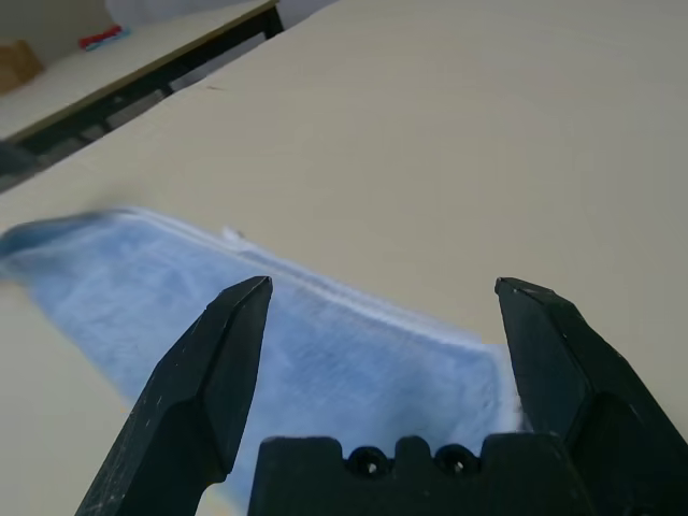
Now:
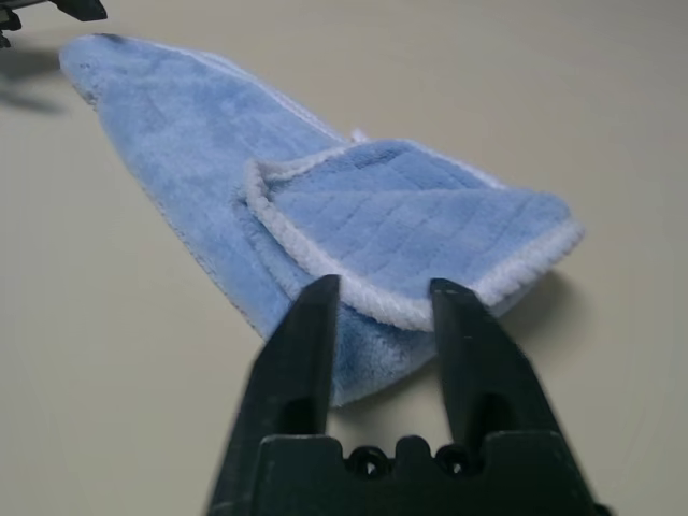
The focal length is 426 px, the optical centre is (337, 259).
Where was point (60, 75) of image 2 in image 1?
out of view
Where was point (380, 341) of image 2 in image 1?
out of view
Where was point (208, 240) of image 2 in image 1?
hidden
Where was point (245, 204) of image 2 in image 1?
hidden
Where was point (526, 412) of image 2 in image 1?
on the gripper
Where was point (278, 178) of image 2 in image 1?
hidden
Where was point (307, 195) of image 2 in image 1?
hidden
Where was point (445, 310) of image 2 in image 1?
on the gripper
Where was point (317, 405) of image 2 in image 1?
on the gripper
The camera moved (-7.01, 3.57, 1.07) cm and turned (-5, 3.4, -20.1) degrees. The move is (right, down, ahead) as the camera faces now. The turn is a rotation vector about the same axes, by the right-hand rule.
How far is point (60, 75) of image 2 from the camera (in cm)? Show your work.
In image 1: out of view, so can't triangulate
Depth by eye ~ 30.2 cm
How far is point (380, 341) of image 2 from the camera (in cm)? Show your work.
In image 1: out of view, so can't triangulate
Depth by eye ~ 13.1 cm
